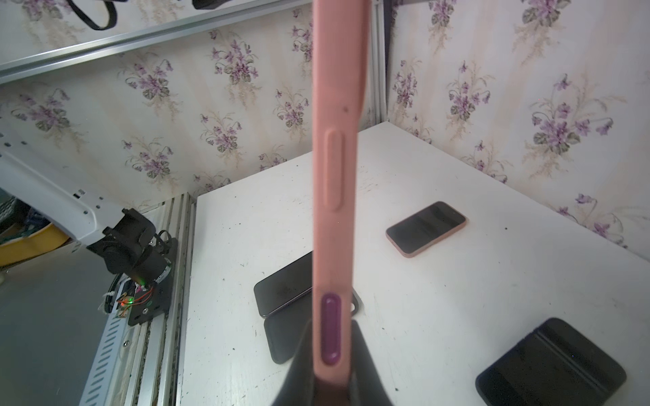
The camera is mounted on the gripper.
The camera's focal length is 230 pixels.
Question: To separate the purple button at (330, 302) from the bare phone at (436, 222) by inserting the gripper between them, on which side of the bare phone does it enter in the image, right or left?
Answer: left

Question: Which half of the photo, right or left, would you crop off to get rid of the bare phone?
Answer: right

